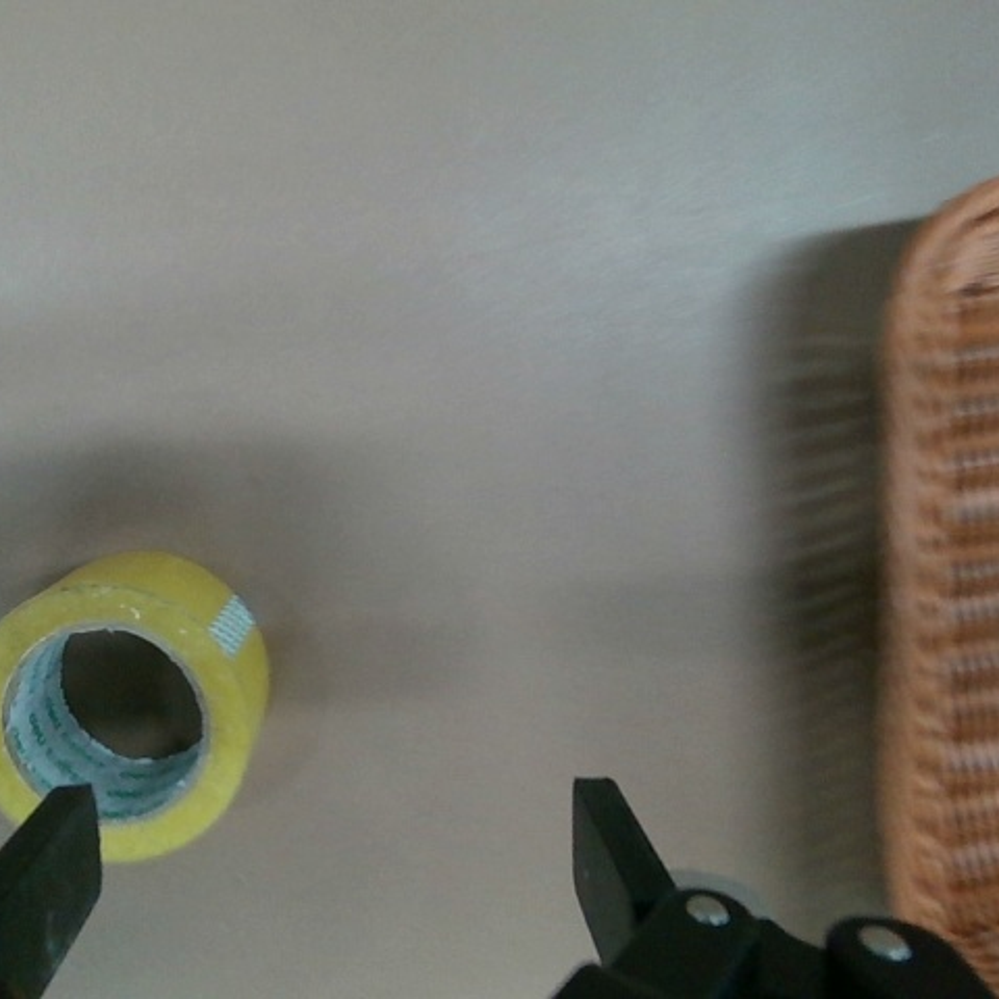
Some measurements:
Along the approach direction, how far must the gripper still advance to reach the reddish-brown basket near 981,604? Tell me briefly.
Estimated 5.4 inches.
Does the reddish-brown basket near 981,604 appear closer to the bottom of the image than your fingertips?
No.
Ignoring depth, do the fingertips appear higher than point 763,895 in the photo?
Yes.
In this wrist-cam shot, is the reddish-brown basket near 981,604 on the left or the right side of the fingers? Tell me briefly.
Confirmed: right.
